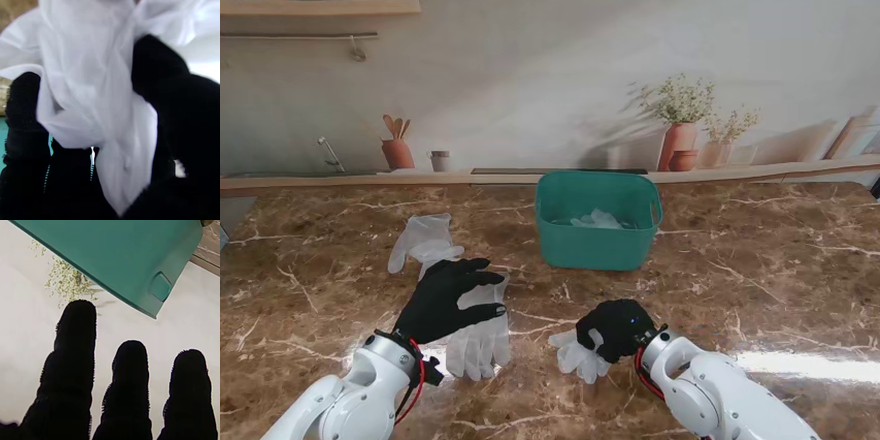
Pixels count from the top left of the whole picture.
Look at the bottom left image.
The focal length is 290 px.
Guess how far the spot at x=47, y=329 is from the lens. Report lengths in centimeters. 80.5
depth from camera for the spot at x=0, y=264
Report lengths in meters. 0.924
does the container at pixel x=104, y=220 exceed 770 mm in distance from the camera no
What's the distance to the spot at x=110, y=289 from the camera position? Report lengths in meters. 0.316
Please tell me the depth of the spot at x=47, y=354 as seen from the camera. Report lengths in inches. 31.1
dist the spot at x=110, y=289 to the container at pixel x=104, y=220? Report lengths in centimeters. 8.3
